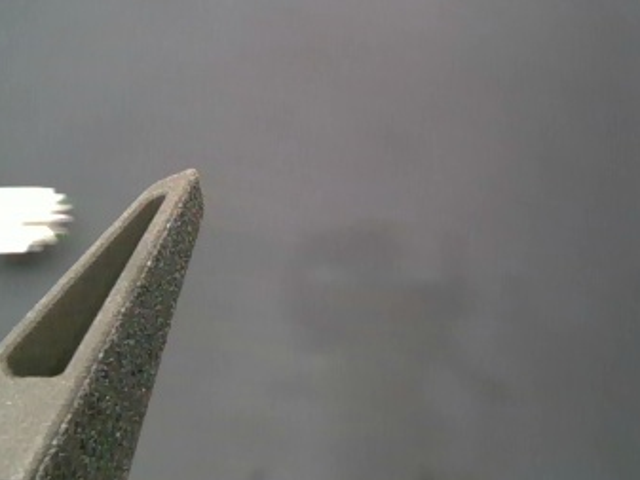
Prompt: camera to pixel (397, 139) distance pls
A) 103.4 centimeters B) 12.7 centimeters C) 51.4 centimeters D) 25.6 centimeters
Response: C

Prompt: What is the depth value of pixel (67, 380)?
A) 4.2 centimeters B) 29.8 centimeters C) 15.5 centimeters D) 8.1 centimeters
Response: D

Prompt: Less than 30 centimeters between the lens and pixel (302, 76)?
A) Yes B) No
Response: B

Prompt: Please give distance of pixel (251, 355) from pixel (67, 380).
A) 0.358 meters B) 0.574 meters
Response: A

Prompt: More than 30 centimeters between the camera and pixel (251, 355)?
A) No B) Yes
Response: B

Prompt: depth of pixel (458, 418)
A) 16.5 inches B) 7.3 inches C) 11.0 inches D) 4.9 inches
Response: A

